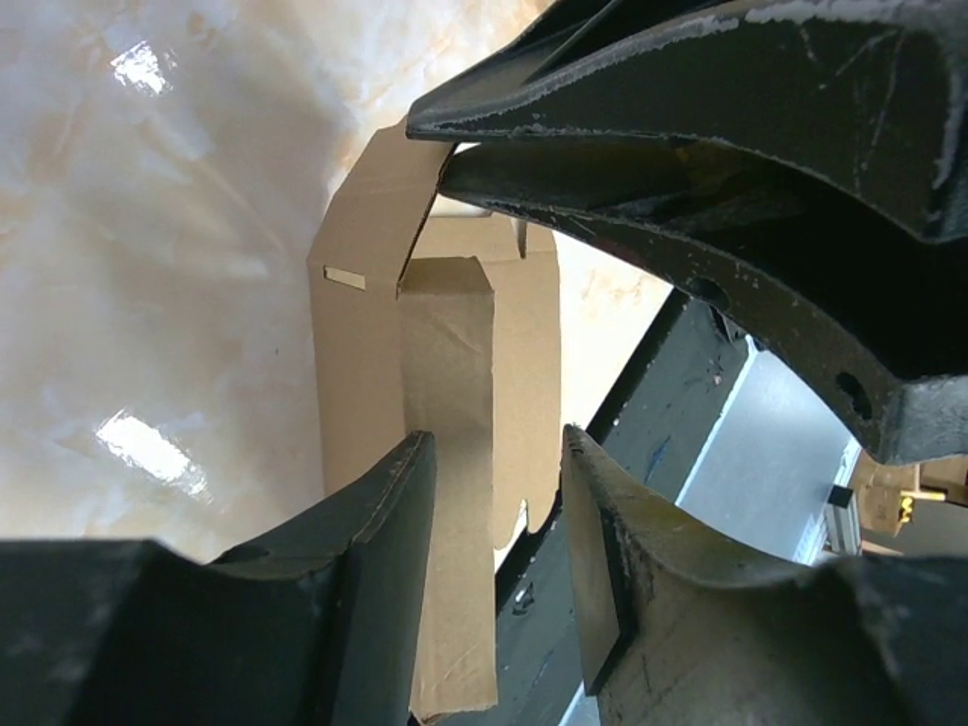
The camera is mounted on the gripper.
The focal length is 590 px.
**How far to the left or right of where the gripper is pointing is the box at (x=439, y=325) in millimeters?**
14 millimetres to the left

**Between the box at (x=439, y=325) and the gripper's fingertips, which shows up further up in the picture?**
the box at (x=439, y=325)

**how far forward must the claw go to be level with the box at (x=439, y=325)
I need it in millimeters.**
18 millimetres

